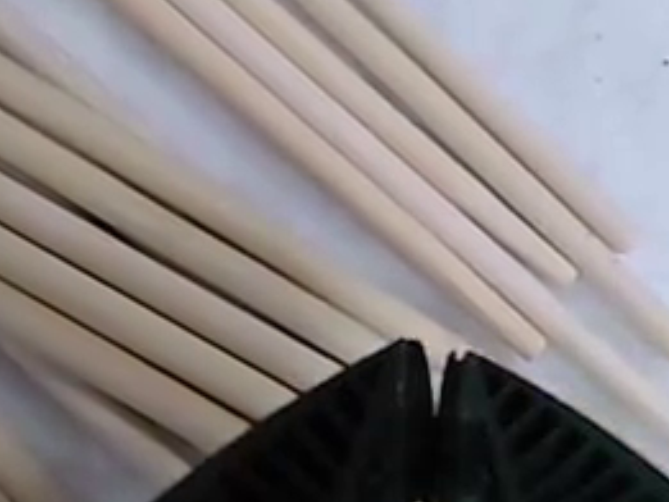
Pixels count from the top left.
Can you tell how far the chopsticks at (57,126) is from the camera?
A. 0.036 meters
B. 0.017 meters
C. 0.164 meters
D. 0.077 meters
C.
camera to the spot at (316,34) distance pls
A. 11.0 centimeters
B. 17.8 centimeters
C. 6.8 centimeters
B.
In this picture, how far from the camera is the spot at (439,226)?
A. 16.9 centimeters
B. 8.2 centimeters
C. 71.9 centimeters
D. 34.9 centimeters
A.
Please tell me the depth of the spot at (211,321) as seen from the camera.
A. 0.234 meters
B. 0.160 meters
B.
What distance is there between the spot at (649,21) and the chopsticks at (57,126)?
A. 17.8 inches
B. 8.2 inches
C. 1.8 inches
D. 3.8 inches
D.
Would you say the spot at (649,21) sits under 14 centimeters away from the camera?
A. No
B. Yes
A.
